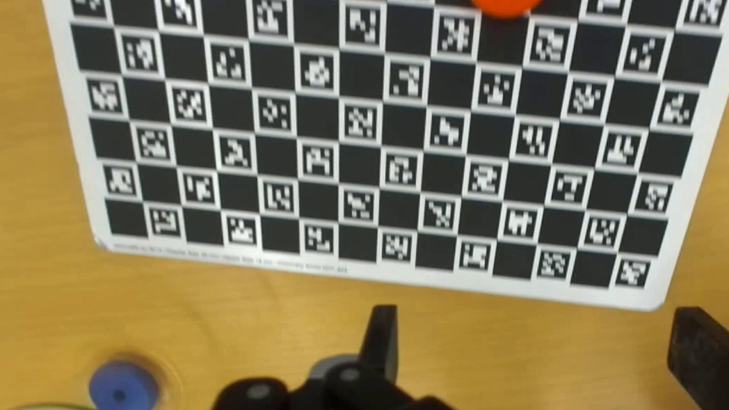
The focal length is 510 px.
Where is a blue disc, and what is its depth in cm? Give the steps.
Position in the image: (123, 389)
Endpoints: (92, 374), (155, 406)
Size in pixels = √((155 - 92)² + (406 - 374)²) = 71 px
Real size ≈ 3.9 cm
Distance from the camera = focal length × real size / size in pixels = 510 × 3.9 / 71 = 28.0 cm
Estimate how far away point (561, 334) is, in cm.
28.0
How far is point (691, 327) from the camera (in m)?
0.146
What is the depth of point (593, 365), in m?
0.286
